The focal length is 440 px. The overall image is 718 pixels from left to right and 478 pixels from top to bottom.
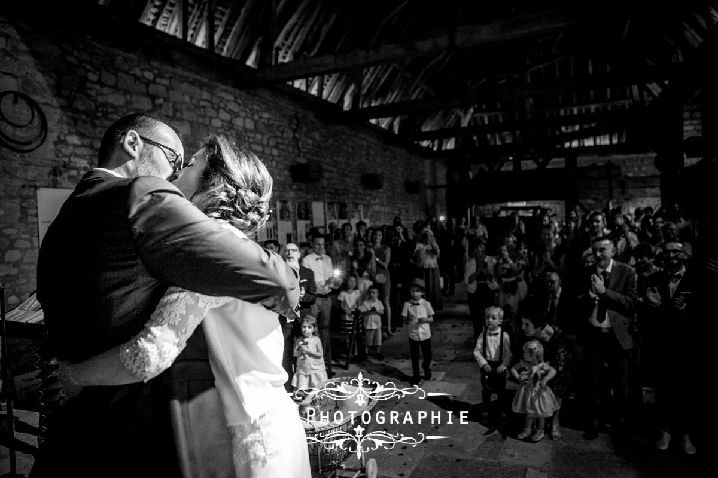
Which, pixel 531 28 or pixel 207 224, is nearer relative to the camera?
pixel 207 224

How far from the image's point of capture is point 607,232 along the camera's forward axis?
18.2 ft

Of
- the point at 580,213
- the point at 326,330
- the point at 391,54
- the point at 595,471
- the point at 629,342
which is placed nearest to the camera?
the point at 595,471

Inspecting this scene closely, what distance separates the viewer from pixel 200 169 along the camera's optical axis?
1259mm

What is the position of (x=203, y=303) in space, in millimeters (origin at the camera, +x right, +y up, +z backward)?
(-382, -160, -1092)

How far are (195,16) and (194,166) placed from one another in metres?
6.62

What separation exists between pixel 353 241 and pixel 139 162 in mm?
6353

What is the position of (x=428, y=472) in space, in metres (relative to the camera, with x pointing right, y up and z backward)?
(0.48, -1.61, -3.05)

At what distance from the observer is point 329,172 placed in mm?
10625

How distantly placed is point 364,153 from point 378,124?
4.21 ft

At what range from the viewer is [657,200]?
763 inches

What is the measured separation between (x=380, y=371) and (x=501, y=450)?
209cm

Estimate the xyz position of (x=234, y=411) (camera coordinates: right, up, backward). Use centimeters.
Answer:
(-32, -45, -115)

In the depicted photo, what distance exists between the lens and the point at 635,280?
370cm

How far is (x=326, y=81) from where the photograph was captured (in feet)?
33.7

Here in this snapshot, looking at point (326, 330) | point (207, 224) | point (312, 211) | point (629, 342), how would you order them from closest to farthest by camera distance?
point (207, 224) → point (629, 342) → point (326, 330) → point (312, 211)

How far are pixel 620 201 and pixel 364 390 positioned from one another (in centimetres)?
1946

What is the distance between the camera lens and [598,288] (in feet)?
11.9

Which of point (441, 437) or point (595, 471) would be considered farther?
point (441, 437)

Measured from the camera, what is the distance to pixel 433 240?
7645 mm

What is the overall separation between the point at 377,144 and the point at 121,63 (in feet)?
27.0

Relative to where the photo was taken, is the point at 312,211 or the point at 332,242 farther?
the point at 312,211

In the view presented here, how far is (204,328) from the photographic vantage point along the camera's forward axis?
1124 millimetres
